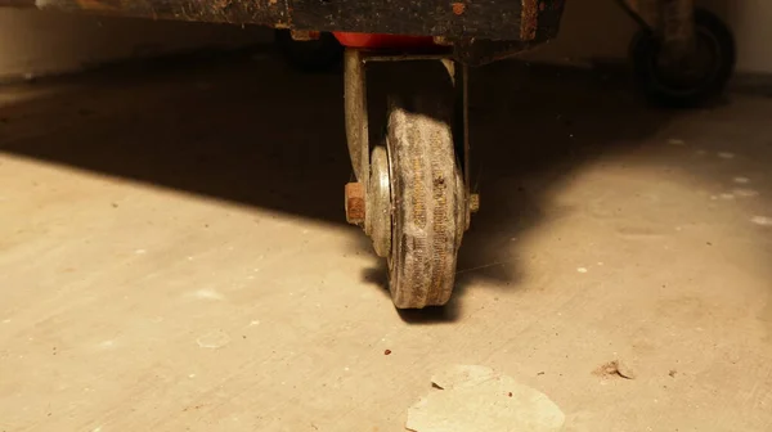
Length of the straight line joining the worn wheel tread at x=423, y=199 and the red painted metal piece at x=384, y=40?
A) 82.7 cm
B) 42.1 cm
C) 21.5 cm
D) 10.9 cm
D) 10.9 cm

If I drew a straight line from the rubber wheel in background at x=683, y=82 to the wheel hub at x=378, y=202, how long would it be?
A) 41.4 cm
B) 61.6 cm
B) 61.6 cm

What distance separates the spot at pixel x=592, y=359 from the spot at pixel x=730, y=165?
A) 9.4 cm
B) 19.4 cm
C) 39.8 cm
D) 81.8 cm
C) 39.8 cm

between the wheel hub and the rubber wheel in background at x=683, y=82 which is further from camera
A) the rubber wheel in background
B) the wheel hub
A) the rubber wheel in background

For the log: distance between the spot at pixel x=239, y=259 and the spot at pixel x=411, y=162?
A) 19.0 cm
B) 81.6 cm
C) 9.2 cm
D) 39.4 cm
A) 19.0 cm

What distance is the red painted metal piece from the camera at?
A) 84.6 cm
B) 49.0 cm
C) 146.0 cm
A) 84.6 cm

